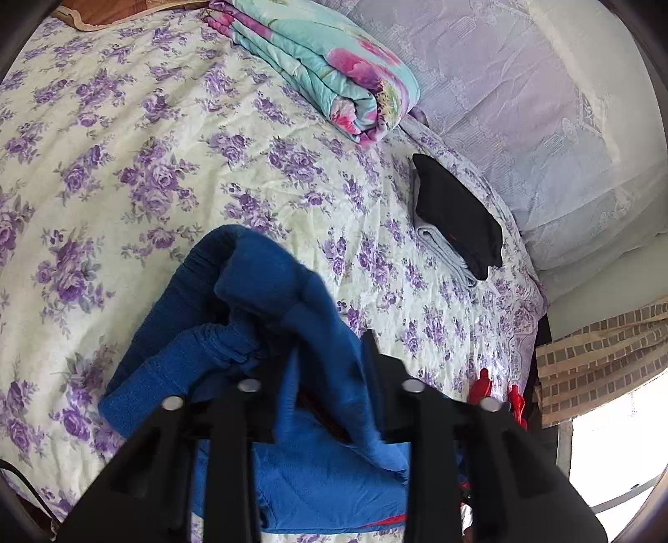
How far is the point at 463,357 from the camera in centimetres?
41.1

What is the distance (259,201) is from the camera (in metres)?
0.217

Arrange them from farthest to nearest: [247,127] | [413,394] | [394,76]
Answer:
[394,76]
[247,127]
[413,394]

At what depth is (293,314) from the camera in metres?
0.111

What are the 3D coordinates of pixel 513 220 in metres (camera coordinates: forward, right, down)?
(0.708, 0.624, -0.187)

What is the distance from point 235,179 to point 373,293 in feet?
0.634

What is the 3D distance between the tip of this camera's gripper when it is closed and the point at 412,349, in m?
0.224

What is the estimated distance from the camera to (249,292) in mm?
113

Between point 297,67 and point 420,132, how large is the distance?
41.6cm

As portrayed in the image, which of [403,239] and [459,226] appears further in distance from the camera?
[459,226]

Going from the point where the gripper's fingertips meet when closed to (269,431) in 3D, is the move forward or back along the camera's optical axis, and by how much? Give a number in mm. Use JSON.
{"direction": "back", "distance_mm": 69}

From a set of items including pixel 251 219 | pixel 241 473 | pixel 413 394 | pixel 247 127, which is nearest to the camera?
pixel 241 473

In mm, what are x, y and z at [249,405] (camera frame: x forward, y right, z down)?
(68, -25, 40)

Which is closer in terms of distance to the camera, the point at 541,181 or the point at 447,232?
the point at 447,232

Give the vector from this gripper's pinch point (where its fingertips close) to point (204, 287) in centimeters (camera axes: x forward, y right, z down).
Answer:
(0.6, -7.4, -2.7)

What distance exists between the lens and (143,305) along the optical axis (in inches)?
4.95

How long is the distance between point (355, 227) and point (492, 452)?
0.914 feet

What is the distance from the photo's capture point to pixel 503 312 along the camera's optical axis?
704 millimetres

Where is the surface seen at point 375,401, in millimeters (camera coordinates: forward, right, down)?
(75, 14, 41)

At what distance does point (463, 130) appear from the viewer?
0.617 m

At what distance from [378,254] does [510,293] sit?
67.4 cm

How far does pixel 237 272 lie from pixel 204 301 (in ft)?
0.136

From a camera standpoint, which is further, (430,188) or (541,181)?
(541,181)

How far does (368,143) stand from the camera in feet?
1.250

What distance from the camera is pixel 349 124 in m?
0.344

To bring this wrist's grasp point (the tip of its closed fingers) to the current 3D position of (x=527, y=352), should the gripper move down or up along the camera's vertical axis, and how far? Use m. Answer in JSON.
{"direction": "down", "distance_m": 0.262}

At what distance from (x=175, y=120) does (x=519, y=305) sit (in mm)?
1053
